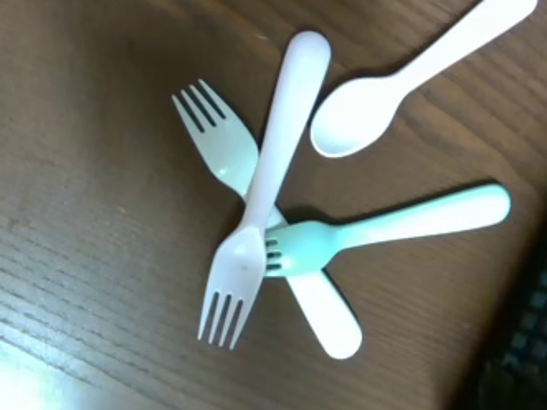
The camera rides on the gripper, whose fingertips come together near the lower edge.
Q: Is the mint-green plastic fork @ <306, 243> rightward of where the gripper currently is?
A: Yes.
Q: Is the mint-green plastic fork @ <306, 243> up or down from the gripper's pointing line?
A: down
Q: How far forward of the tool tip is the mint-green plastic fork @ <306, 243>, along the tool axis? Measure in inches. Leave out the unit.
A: 6.2
